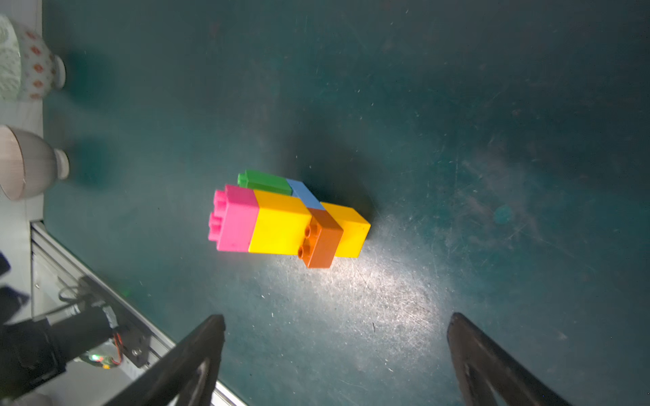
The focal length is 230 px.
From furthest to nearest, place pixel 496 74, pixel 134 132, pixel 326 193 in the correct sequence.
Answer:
pixel 134 132
pixel 326 193
pixel 496 74

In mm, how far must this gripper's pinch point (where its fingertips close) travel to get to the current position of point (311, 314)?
175

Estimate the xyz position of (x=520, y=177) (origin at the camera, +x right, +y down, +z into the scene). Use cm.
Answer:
(14.6, -1.6, 17.3)

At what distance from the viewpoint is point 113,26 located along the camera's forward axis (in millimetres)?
342

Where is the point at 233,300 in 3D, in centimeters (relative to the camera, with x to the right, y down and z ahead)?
(-12.4, 12.2, 29.7)

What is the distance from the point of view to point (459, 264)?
0.194 metres

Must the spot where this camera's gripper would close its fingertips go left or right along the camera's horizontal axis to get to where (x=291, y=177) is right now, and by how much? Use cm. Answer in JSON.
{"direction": "left", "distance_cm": 4.0}

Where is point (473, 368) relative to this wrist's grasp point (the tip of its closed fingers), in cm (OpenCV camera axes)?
(4.9, 0.4, -1.6)

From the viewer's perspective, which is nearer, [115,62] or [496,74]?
[496,74]

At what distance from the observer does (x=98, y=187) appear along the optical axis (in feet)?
1.297

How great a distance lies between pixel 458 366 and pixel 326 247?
9.9cm

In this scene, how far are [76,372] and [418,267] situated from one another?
75.0 centimetres

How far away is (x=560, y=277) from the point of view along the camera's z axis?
0.169 meters

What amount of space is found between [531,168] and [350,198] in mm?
142

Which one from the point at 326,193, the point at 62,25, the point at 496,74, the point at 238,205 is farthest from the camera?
the point at 62,25

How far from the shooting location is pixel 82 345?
1.153 ft

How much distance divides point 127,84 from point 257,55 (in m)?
0.241

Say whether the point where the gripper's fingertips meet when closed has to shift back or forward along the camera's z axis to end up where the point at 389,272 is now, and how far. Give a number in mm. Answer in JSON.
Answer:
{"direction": "forward", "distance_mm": 122}

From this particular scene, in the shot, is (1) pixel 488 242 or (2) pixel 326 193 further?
(2) pixel 326 193

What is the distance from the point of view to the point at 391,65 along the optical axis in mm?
201

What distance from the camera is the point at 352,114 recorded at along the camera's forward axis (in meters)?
0.217

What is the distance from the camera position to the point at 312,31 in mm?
226

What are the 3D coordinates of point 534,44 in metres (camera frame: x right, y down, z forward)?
(0.148, -0.104, 0.164)

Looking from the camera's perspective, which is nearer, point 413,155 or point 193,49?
point 413,155

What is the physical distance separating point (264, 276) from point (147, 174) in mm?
238

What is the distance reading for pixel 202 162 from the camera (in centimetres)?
29.7

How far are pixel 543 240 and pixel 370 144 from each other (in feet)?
0.493
